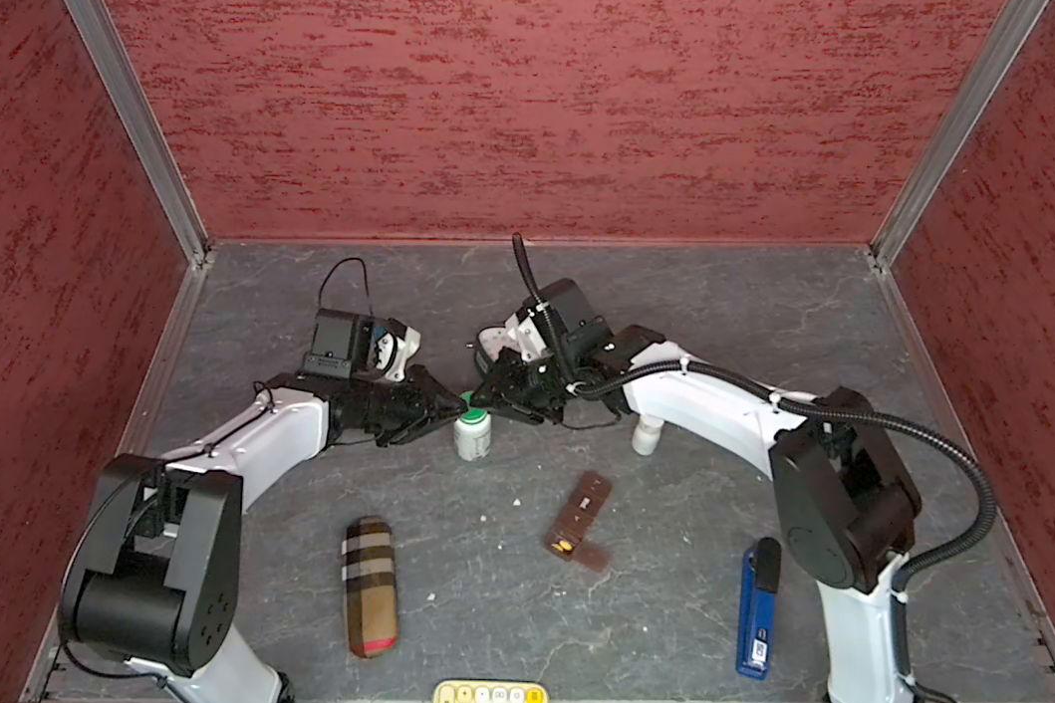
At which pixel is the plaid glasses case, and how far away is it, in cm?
(370, 543), 87.9 cm
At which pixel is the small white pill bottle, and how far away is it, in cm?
(646, 434), 95.9 cm
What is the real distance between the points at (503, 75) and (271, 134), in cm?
37.4
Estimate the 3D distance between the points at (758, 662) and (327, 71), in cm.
92.4
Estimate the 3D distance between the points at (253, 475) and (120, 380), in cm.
62.5
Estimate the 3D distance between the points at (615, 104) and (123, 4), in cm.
67.7
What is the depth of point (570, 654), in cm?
83.0
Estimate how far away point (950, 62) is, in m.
1.006
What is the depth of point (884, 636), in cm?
59.0
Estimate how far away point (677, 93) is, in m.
1.029
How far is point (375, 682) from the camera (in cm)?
80.9
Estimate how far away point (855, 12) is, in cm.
94.1
